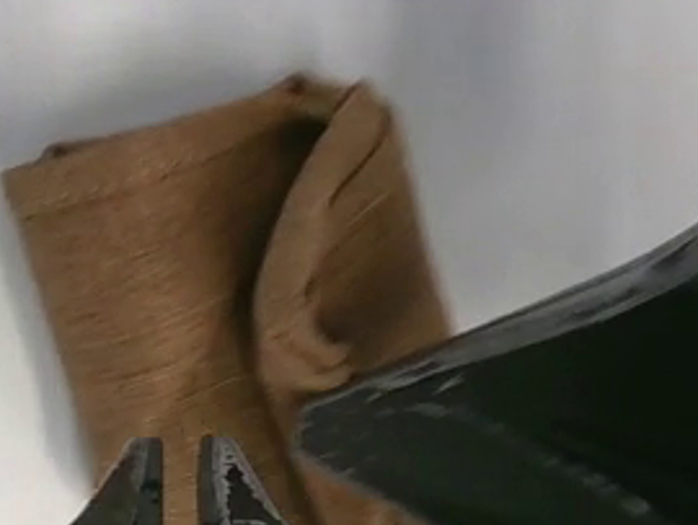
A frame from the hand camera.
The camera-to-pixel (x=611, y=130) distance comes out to 0.273 meters.
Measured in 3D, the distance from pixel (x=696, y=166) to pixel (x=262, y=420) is 0.143 meters.
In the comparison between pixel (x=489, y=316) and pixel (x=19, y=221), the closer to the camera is pixel (x=19, y=221).
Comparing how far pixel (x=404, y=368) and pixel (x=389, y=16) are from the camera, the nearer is pixel (x=404, y=368).
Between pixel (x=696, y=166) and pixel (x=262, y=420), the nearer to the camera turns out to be pixel (x=262, y=420).
